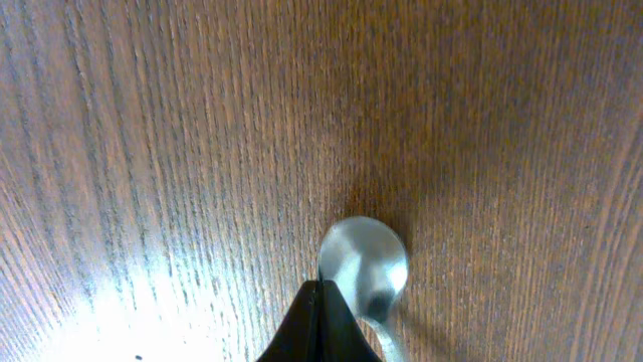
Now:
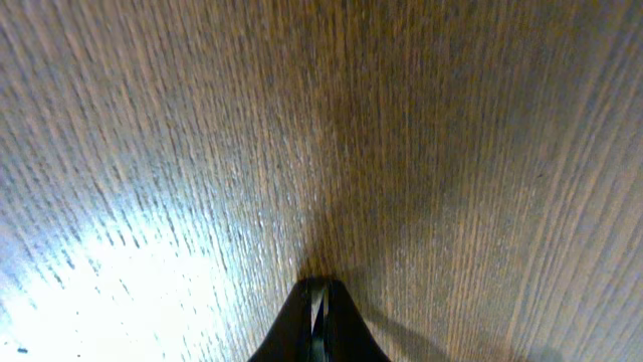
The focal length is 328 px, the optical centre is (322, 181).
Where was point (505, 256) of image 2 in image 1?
[559, 300]
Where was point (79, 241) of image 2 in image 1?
[209, 264]
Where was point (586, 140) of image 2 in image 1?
[624, 199]
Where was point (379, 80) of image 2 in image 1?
[456, 148]
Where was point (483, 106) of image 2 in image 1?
[536, 169]
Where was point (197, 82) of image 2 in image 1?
[324, 146]
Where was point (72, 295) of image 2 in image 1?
[191, 310]
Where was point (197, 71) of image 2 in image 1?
[326, 138]
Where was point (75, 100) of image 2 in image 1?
[237, 155]
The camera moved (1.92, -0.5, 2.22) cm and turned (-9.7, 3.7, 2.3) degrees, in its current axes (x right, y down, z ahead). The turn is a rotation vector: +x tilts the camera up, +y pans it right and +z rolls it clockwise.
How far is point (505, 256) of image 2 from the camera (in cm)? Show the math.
Match in image 1: (559, 300)
Lens distortion: small
With the camera's turn undone = (559, 300) rotated by (9.7, -3.7, -2.3) degrees = (522, 228)
Parallax in y = 228 − 256 = -28 px
Pixels from centre = 228 − 181 = 47 px
Depth = (focal length × move down − pixels from centre × move ahead) / parallax = (328 × (-0.5) − 47 × 2.22) / (-28) = (-164 − 104.34) / (-28) = -268.34 / (-28) = 9.6 cm
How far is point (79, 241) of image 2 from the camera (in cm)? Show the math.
Match in image 1: (209, 264)
Lens distortion: small
With the camera's turn undone = (209, 264) rotated by (9.7, -3.7, -2.3) degrees = (191, 213)
Parallax in x = 191 − 79 = 112 px
Pixels from centre = 191 − 322 = -131 px
Depth = (focal length × move right − pixels from centre × move ahead) / parallax = (328 × 1.92 − (-131) × 2.22) / 112 = (629.76 − (-290.82)) / 112 = 920.58 / 112 = 8.2 cm
